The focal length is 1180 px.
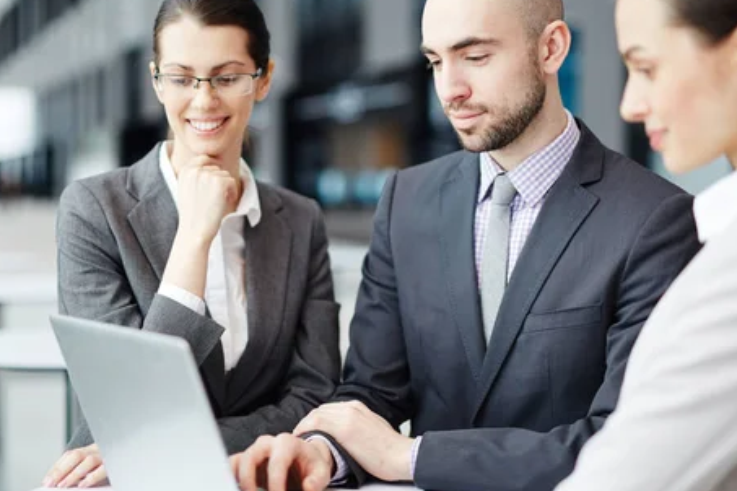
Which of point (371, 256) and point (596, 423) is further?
point (371, 256)

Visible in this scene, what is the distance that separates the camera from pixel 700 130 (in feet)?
4.11

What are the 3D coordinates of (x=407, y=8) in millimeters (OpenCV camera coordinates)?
(295, -1791, 8966)

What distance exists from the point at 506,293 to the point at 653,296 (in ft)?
0.76

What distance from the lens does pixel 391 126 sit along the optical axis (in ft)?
29.4

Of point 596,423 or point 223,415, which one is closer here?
point 596,423

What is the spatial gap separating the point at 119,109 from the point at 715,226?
18.2 m

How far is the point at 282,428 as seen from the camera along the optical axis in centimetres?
215

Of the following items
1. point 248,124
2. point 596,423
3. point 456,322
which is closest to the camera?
point 596,423

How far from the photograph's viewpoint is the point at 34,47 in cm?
2675

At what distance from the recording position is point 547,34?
2.01 metres

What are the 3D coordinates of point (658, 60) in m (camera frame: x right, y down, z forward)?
(0.31, -0.19, 1.26)

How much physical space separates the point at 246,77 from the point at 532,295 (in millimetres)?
724

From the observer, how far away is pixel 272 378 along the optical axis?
228 cm

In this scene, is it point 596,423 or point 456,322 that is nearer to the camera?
point 596,423

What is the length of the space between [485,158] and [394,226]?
0.22 meters

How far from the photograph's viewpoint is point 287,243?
7.73 feet

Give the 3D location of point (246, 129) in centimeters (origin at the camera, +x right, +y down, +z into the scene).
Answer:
(-25, -24, 242)

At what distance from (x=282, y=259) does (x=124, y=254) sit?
0.31 m

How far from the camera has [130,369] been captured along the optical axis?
1.33 m

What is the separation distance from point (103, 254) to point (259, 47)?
19.6 inches

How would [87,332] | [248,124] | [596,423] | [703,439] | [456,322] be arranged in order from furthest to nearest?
[248,124]
[456,322]
[596,423]
[87,332]
[703,439]

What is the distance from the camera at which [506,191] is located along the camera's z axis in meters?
2.03
